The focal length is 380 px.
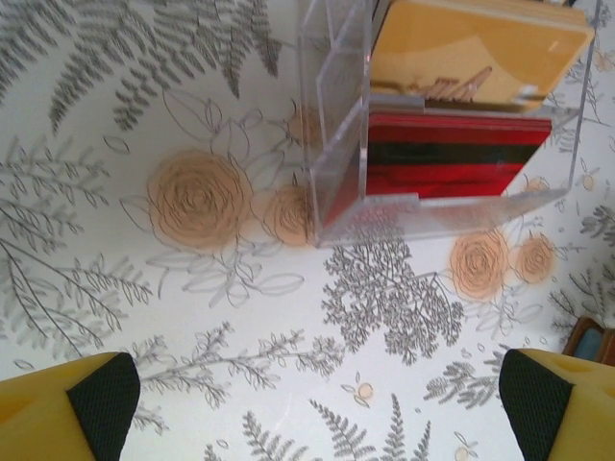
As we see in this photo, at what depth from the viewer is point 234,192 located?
155mm

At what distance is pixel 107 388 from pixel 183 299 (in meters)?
0.067

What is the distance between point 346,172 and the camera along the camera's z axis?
13.6cm

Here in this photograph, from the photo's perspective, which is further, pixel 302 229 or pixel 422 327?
pixel 422 327

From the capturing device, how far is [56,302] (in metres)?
0.133

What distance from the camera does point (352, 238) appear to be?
17.3cm

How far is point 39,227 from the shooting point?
131mm

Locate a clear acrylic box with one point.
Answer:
(336, 126)

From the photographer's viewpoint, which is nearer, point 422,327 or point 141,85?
point 141,85

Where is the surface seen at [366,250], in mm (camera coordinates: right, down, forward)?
(26, 9, 177)

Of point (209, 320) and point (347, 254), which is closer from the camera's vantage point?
point (209, 320)

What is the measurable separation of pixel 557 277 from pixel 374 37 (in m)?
0.187

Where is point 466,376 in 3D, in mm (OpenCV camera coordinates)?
(84, 78, 200)

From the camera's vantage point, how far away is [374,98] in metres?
0.123

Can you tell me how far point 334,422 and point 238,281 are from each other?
0.081 m

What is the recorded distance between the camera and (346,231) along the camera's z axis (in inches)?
6.37

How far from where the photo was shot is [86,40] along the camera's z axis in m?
0.135

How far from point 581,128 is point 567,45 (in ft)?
0.358
